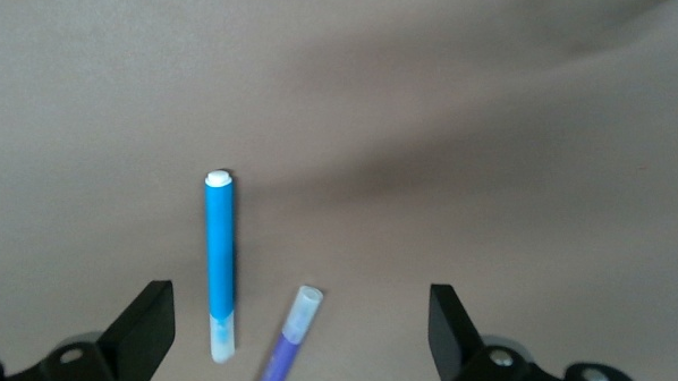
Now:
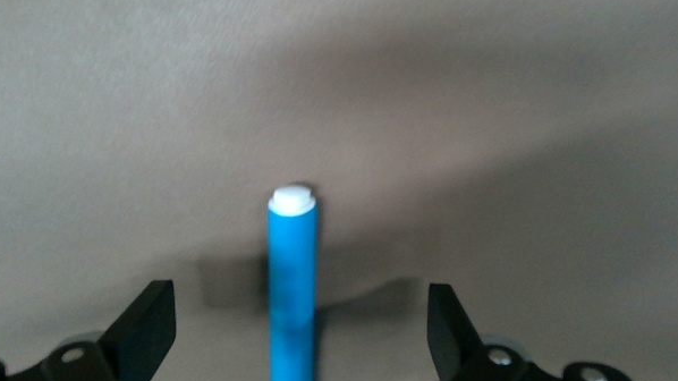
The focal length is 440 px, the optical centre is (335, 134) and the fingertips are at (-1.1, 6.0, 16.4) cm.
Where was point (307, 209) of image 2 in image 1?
[226, 183]
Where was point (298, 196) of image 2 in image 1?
[222, 175]
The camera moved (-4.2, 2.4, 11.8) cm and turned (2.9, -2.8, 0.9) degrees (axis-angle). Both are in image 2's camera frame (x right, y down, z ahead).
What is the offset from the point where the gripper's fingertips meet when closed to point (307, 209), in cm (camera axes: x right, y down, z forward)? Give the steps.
Same point in image 1: (226, 183)
Lens distortion: small
Without the rotation = (226, 183) rotated by (-2.9, 2.8, -0.9) degrees = (249, 207)
Shift in x = 249 − 307 = -58 px
Pixels from centre = 249 − 335 = -86 px
Depth = (focal length × move right − pixels from centre × move ahead) ÷ shift = (440 × (-4.2) − (-86) × 11.8) ÷ (-58) = (-1848 − (-1014.8)) ÷ (-58) = -833.2 ÷ (-58) = 14.4 cm
Right of the camera = (x − centre x) × depth ÷ focal length = (307 − 335) × 14.4 ÷ 440 = -0.9 cm
Down from the camera = (y − centre y) × depth ÷ focal length = (209 − 134) × 14.4 ÷ 440 = 2.5 cm
From the fingertips = (right, down, depth) − fingertips = (-0.9, 2.5, 14.4) − (-1.1, 6.0, 16.4) = (0.2, -3.5, -2.0) cm
Is that point where the fingertips would close? no
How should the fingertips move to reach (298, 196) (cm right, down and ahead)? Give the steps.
Same point in image 1: (222, 175)
Lens distortion: small
Without the rotation = (222, 175) rotated by (-2.9, 2.8, -0.9) degrees = (245, 199)
Shift in x = 245 − 298 = -53 px
Pixels from centre = 245 − 335 = -90 px
Depth = (focal length × move right − pixels from centre × move ahead) ÷ shift = (440 × (-4.2) − (-90) × 11.8) ÷ (-53) = (-1848 − (-1062)) ÷ (-53) = -786 ÷ (-53) = 14.8 cm
Right of the camera = (x − centre x) × depth ÷ focal length = (298 − 335) × 14.8 ÷ 440 = -1.2 cm
Down from the camera = (y − centre y) × depth ÷ focal length = (196 − 134) × 14.8 ÷ 440 = 2.1 cm
From the fingertips = (right, down, depth) − fingertips = (-1.2, 2.1, 14.8) − (-1.1, 6.0, 16.4) = (-0.1, -3.9, -1.6) cm
Is that point where the fingertips would close? no
